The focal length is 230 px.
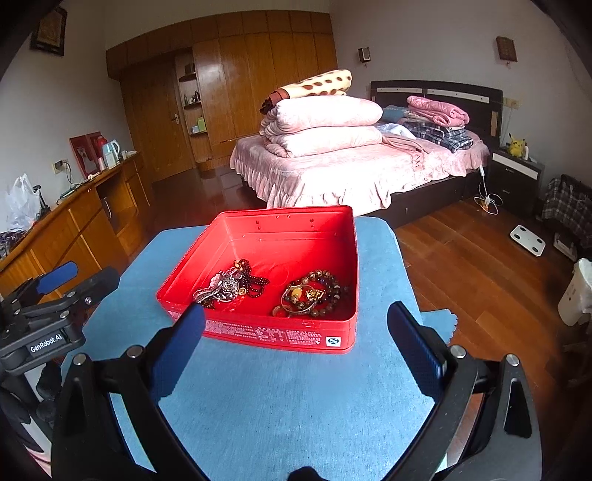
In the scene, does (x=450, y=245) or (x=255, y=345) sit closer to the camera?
(x=255, y=345)

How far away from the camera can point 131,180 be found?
5.236ft

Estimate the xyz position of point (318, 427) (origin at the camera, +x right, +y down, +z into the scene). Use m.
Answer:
(0.021, 0.176, 0.162)

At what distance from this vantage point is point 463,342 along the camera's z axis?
619 millimetres

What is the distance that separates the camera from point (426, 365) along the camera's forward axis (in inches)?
2.56

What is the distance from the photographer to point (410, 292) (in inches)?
11.34

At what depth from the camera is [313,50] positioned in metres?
2.64

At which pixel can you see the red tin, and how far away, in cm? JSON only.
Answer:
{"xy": [259, 237], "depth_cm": 43.3}

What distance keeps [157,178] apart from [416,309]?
13.414 ft

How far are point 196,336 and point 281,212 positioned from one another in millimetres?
317

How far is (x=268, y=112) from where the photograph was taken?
1140 millimetres

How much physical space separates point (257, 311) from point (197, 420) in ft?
0.55

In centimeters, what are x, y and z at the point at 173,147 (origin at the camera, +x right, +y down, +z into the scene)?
(-202.5, -156.7, 310.4)

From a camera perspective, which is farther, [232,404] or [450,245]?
[450,245]

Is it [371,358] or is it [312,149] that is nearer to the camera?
[371,358]

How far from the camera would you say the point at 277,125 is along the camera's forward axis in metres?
1.08

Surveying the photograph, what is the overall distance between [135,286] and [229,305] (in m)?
0.23

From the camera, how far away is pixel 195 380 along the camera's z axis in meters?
0.21

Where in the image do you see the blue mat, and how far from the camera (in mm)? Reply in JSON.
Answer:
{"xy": [259, 406], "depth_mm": 186}
